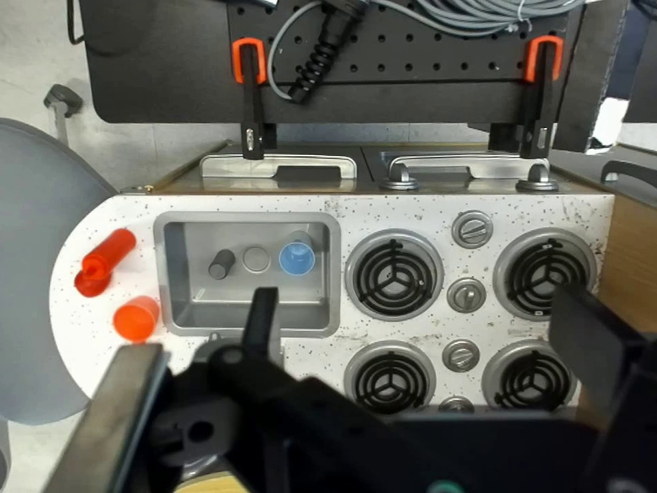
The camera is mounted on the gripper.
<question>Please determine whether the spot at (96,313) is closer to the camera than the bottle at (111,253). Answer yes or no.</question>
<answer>No.</answer>
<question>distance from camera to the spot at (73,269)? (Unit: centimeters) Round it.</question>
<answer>70</answer>
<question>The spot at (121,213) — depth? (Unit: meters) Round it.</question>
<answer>0.67</answer>
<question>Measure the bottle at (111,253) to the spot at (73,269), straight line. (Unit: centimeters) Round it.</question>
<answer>12</answer>
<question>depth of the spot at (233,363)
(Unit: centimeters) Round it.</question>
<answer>11</answer>
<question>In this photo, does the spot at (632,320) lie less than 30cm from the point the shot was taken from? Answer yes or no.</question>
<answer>No.</answer>
